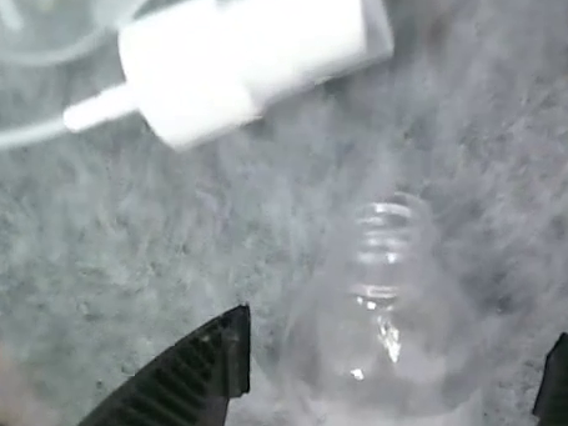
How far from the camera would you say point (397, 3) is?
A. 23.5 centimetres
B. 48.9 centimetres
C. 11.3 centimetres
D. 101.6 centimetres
C
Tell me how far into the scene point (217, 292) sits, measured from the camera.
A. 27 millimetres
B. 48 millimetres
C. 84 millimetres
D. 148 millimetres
D
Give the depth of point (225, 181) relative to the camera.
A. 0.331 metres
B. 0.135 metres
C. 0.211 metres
B
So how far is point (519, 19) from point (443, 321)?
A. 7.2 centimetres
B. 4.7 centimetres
A
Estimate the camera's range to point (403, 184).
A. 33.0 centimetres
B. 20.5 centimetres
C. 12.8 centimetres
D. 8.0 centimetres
C
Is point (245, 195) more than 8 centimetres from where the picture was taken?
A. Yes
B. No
A
